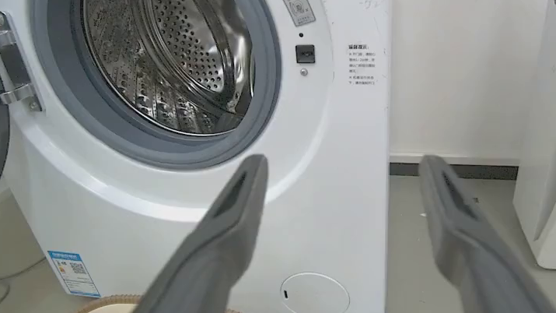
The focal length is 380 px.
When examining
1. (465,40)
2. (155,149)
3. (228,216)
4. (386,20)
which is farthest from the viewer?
(465,40)

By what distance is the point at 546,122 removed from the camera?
632mm

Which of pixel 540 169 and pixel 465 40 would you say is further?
pixel 465 40

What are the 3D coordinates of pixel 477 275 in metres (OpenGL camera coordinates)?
(0.039, -0.024, -0.071)

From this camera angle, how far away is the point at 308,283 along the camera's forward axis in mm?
612

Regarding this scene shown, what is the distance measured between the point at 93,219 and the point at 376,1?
21.83 inches

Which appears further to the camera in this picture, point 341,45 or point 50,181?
point 50,181

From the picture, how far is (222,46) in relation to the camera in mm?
871

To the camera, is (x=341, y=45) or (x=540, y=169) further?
(x=540, y=169)

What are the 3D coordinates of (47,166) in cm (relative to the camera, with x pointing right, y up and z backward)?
(-34.7, -1.4, -63.6)

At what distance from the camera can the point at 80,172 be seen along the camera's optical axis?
63.8 cm

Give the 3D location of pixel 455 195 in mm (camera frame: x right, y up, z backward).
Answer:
(44, -10, -91)

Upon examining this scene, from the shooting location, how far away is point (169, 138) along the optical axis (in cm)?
64.4

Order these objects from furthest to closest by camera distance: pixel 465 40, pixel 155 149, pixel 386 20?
1. pixel 465 40
2. pixel 155 149
3. pixel 386 20

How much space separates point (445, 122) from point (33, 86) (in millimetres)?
844

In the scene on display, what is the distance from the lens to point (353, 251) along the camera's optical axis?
557mm

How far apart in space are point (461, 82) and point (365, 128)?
555mm

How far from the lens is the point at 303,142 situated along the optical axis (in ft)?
1.67

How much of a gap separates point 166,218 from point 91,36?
29.8 centimetres

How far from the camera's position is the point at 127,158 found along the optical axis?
0.61 meters

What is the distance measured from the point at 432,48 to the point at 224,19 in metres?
0.48

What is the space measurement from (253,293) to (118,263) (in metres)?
0.24

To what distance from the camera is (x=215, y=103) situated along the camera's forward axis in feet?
3.05
